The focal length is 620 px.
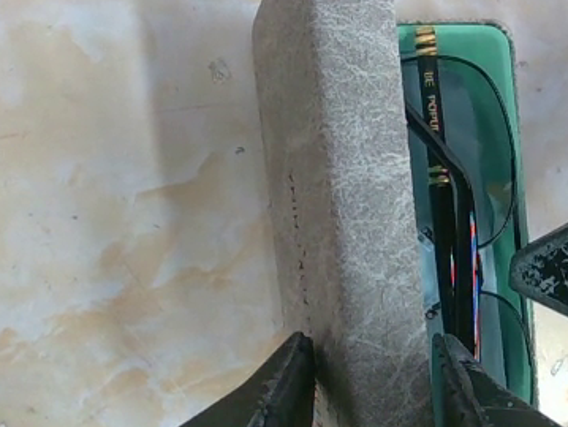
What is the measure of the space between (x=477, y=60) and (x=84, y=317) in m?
0.14

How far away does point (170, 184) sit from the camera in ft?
0.65

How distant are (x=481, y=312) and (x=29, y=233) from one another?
0.14m

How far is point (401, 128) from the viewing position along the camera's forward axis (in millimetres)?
118

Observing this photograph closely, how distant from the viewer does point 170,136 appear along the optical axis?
0.20 m

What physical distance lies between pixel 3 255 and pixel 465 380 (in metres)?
0.14

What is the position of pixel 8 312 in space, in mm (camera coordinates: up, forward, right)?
(-29, 190, -80)

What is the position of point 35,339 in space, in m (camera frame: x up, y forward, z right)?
(-0.038, 0.191, -0.073)

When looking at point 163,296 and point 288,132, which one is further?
point 163,296

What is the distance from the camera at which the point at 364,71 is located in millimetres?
117

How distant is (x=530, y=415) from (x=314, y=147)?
64mm

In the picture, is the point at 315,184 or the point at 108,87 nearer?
the point at 315,184

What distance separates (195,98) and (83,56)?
0.03 metres

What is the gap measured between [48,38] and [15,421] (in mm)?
113

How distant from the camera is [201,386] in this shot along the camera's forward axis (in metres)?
0.20

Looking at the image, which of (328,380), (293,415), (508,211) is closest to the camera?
(293,415)

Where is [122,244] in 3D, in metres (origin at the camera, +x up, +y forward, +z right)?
(-0.010, 0.195, -0.048)

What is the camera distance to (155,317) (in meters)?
0.20

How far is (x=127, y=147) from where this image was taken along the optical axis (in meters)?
0.20

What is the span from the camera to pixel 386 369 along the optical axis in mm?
116

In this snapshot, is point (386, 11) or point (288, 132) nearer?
point (386, 11)

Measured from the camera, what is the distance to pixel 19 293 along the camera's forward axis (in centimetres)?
19.1

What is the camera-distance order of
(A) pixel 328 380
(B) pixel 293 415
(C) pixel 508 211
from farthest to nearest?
(C) pixel 508 211, (A) pixel 328 380, (B) pixel 293 415
